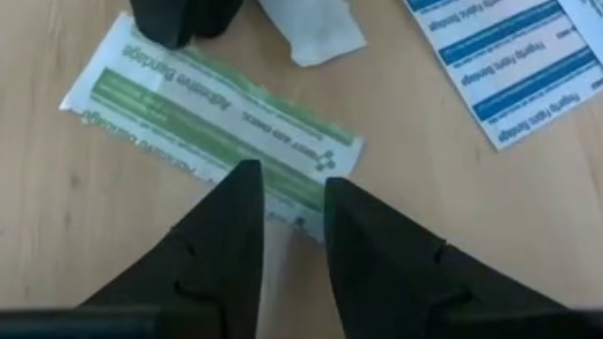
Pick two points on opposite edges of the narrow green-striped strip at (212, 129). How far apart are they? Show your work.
Actual size ≈ 2.4 cm
Edges: (191, 172), (240, 76)
Apparent size = √((240 − 191)² + (172 − 76)²) = 108 px
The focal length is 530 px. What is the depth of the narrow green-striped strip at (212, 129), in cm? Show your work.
Depth = focal length × actual size / apparent size = 530 × 2.4 / 108 = 11.8 cm
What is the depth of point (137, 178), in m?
0.105
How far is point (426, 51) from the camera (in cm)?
13.0
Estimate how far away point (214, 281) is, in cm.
6.5
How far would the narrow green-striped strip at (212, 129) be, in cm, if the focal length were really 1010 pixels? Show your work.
Depth = focal length × actual size / apparent size = 1010 × 2.4 / 108 = 22.4 cm
